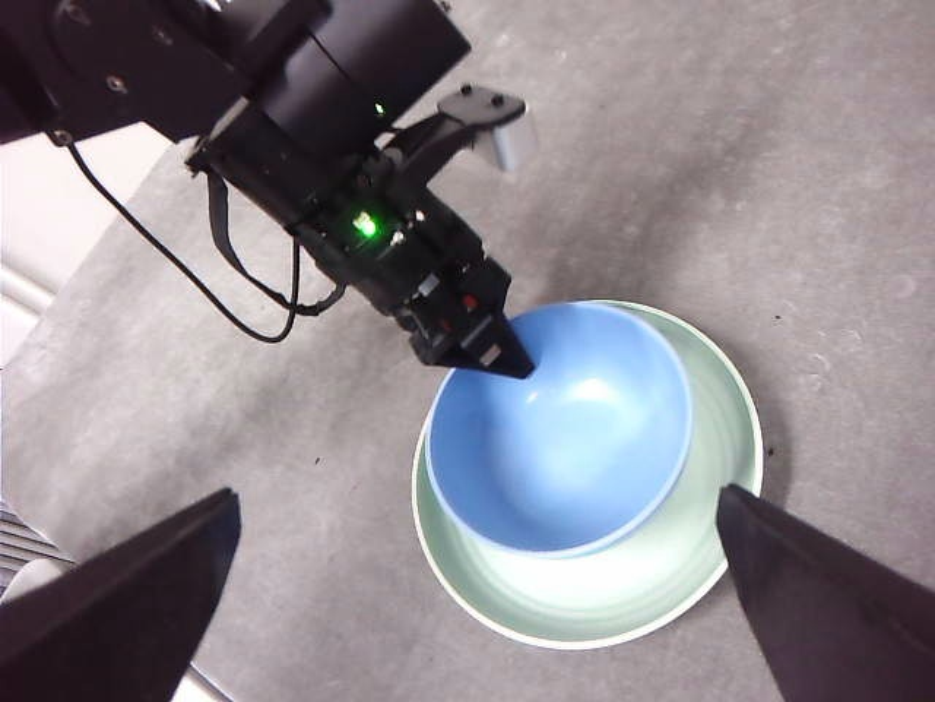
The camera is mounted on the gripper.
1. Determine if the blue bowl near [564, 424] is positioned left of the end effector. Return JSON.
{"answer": false}
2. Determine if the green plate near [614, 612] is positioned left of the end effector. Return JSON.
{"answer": false}
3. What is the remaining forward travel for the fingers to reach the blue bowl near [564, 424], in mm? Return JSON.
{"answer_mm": 229}
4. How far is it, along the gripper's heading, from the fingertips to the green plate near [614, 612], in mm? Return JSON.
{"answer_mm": 162}
